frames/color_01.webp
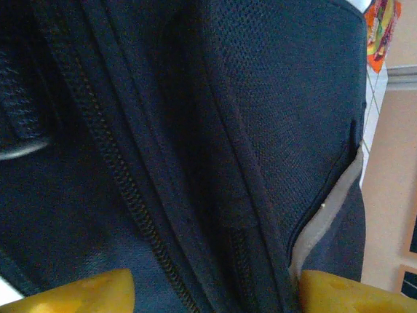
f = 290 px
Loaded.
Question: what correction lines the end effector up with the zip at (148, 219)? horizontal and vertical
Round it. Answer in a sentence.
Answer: For a straight-on approach to the zip at (148, 219), shift the end effector 2 cm left and 3 cm up.

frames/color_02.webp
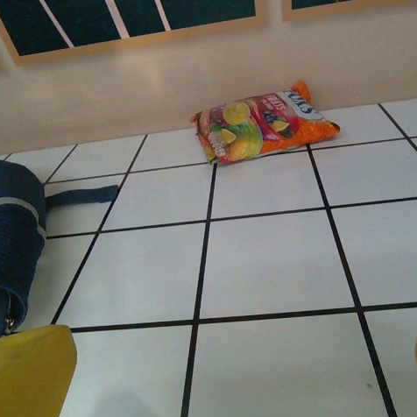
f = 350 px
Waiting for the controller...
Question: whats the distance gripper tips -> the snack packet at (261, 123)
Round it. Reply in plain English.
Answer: Distance from the fingertips to the snack packet at (261, 123): 30 cm.

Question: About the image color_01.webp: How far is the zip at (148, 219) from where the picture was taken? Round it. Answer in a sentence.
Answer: The zip at (148, 219) has a depth from the camera of 7 cm.

